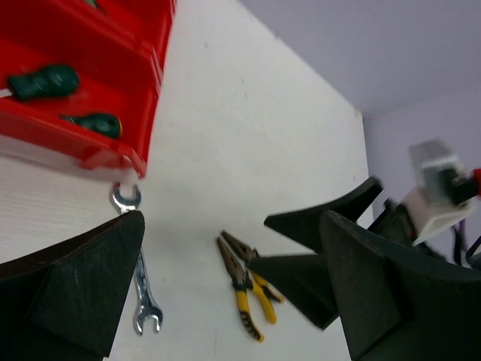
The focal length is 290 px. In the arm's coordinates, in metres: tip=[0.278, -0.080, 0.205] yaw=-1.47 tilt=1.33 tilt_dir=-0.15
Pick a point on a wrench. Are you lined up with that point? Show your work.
Wrench: at (147, 308)
Going straight down, the gripper lands at: (85, 250)
Gap right in the image ~ 0.075 m
Gap up in the image ~ -0.058 m
Image right, in the arm's axes = (cos(yaw), sin(yaw)) = (cos(-1.47), sin(-1.47)) = (0.101, -0.995)
Image up, in the arm's axes = (-sin(yaw), cos(yaw)) = (0.995, 0.101)
Move = gap right * image right + gap up * image up = 0.075 * (0.101, -0.995) + (-0.058) * (0.995, 0.101) = (-0.050, -0.080) m
New position = tip + move = (0.278, -0.080) + (-0.050, -0.080) = (0.228, -0.160) m
Length of the move = sqrt((-0.050)**2 + (-0.080)**2) = 0.094 m
Lined up (within 0.02 m)? 0.094 >= 0.02, so no
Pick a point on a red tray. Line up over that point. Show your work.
Red tray: at (114, 45)
Going straight down, the gripper lands at: (85, 250)
Gap right in the image ~ -0.028 m, after correcting for the viewing angle (in raw pixels, the point is right of the landing spot)
Gap up in the image ~ 0.192 m
Image right, in the arm's axes = (cos(yaw), sin(yaw)) = (cos(-1.47), sin(-1.47)) = (0.101, -0.995)
Image up, in the arm's axes = (-sin(yaw), cos(yaw)) = (0.995, 0.101)
Move = gap right * image right + gap up * image up = -0.028 * (0.101, -0.995) + 0.192 * (0.995, 0.101) = (0.188, 0.047) m
New position = tip + move = (0.278, -0.080) + (0.188, 0.047) = (0.466, -0.033) m
Length of the move = sqrt(0.188**2 + 0.047**2) = 0.194 m
Already lined up (within 0.02 m)? 0.194 >= 0.02, so no
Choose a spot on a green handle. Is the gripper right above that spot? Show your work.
Green handle: at (55, 80)
Going straight down, the gripper lands at: (85, 250)
Gap right in the image ~ -0.063 m
Gap up in the image ~ 0.152 m
Image right, in the arm's axes = (cos(yaw), sin(yaw)) = (cos(-1.47), sin(-1.47)) = (0.101, -0.995)
Image up, in the arm's axes = (-sin(yaw), cos(yaw)) = (0.995, 0.101)
Move = gap right * image right + gap up * image up = -0.063 * (0.101, -0.995) + 0.152 * (0.995, 0.101) = (0.145, 0.078) m
New position = tip + move = (0.278, -0.080) + (0.145, 0.078) = (0.423, -0.002) m
Length of the move = sqrt(0.145**2 + 0.078**2) = 0.165 m
Lined up (within 0.02 m)? 0.165 >= 0.02, so no
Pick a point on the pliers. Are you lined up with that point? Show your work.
Pliers: at (243, 282)
Going straight down, the gripper lands at: (85, 250)
Gap right in the image ~ 0.213 m
Gap up in the image ~ -0.029 m
Image right, in the arm's axes = (cos(yaw), sin(yaw)) = (cos(-1.47), sin(-1.47)) = (0.101, -0.995)
Image up, in the arm's axes = (-sin(yaw), cos(yaw)) = (0.995, 0.101)
Move = gap right * image right + gap up * image up = 0.213 * (0.101, -0.995) + (-0.029) * (0.995, 0.101) = (-0.007, -0.215) m
New position = tip + move = (0.278, -0.080) + (-0.007, -0.215) = (0.271, -0.295) m
Length of the move = sqrt((-0.007)**2 + (-0.215)**2) = 0.215 m
Lined up (within 0.02 m)? 0.215 >= 0.02, so no
